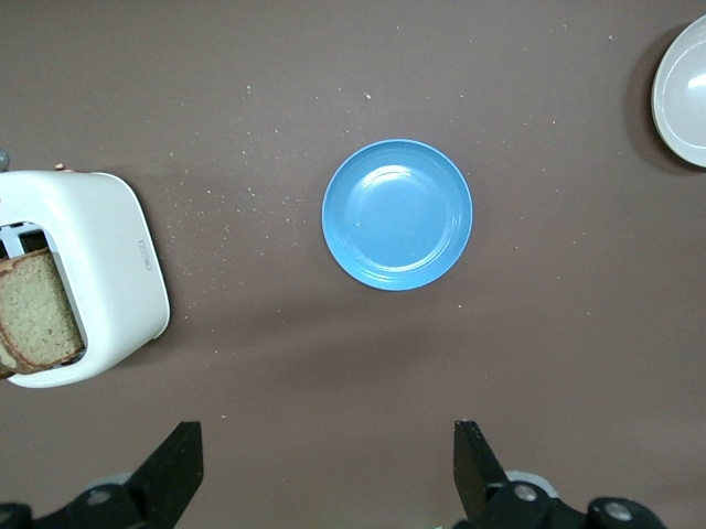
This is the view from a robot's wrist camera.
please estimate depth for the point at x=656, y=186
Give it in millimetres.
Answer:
588 mm
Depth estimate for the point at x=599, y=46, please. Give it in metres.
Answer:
0.554 m
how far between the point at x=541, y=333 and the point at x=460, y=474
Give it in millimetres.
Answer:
535 mm
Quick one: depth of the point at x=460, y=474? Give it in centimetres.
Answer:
13.9 cm
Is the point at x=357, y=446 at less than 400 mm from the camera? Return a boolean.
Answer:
False
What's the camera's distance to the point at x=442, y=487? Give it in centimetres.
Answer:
65.8 cm
